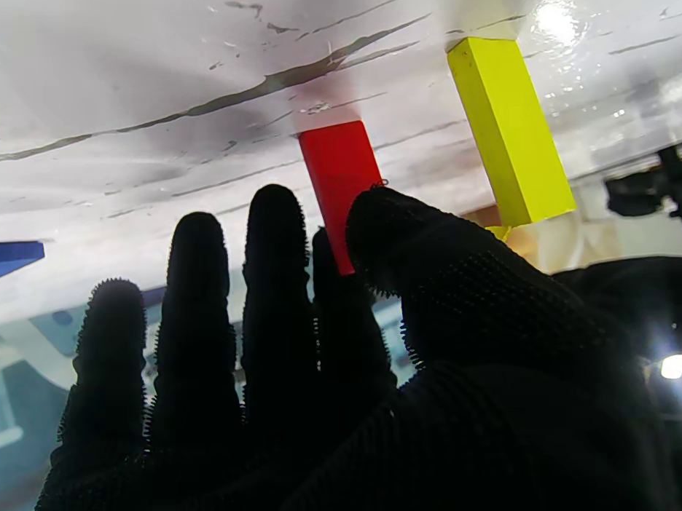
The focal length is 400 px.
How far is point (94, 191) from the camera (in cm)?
11.9
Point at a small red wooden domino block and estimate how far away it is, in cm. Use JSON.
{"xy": [336, 145], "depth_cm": 10.7}
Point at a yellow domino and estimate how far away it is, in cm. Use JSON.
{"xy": [534, 196], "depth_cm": 9.0}
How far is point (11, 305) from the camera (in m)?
0.289
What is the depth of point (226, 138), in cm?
10.9
